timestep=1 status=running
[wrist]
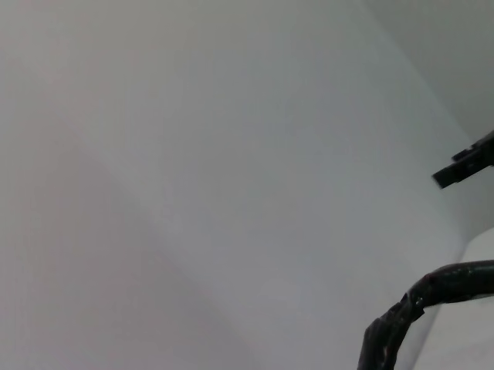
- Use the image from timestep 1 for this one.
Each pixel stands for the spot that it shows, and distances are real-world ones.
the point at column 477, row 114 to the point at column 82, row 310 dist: 813 millimetres
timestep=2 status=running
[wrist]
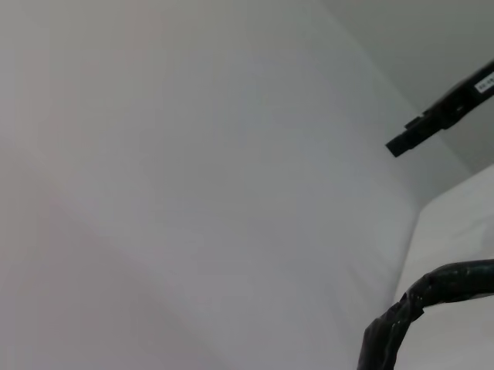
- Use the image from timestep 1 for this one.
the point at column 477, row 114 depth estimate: 893 millimetres
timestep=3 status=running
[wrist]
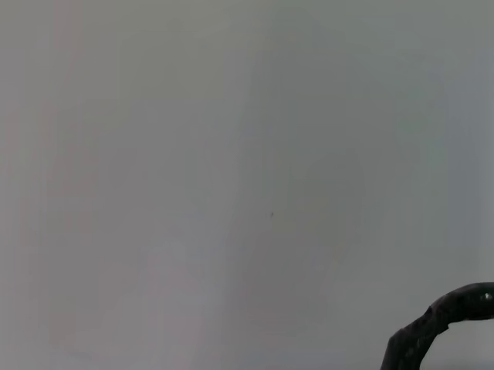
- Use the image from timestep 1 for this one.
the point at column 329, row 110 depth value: 665 millimetres
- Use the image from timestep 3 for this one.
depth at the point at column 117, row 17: 342 millimetres
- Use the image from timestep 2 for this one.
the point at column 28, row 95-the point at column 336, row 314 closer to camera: The point at column 28, row 95
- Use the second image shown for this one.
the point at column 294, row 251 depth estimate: 530 millimetres
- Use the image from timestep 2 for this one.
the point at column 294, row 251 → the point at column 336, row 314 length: 86 millimetres
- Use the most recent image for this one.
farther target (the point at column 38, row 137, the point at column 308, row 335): The point at column 308, row 335
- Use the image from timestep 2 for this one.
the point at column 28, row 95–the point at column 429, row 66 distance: 738 millimetres
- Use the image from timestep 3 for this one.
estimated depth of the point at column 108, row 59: 343 millimetres
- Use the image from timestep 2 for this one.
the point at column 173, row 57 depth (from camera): 521 millimetres
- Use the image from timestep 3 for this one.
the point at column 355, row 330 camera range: 445 millimetres
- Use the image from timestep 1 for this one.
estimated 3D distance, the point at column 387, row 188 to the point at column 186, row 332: 415 millimetres
